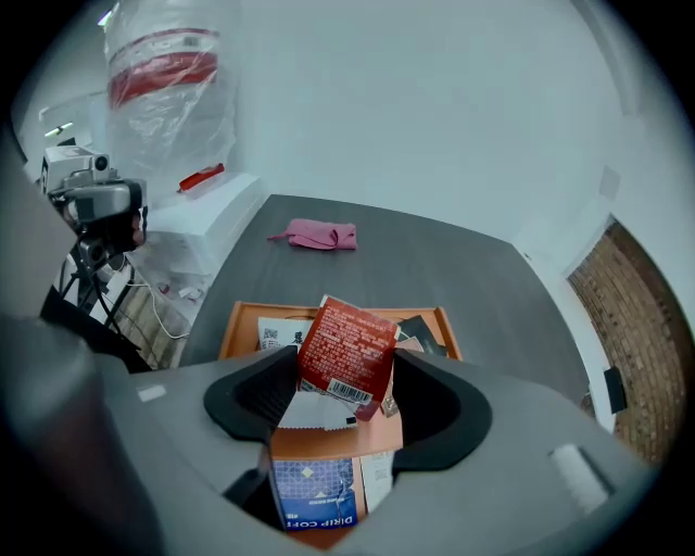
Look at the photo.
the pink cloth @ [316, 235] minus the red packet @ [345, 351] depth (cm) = 26
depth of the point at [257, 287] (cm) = 26
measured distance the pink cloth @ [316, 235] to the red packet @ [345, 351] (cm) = 29
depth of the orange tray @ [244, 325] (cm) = 15
